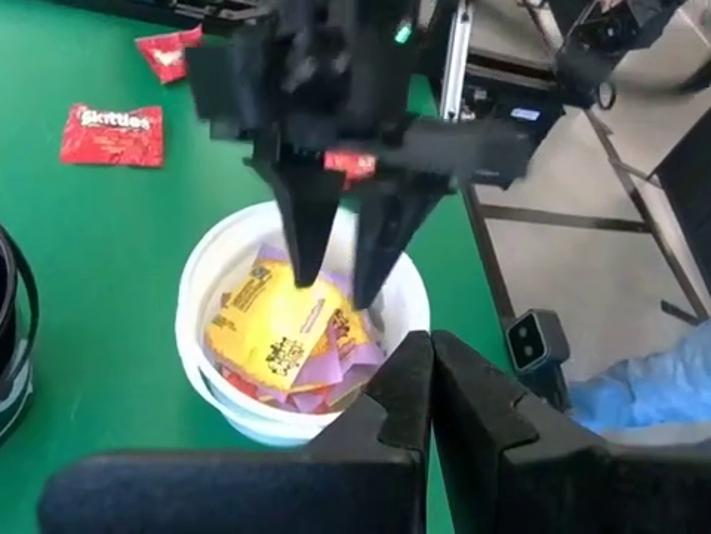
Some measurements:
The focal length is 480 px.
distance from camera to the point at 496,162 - 19 centimetres
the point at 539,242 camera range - 174 centimetres
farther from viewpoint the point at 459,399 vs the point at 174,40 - The point at 174,40
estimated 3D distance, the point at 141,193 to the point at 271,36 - 30 centimetres
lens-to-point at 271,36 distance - 18 centimetres
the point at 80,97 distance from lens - 48 centimetres
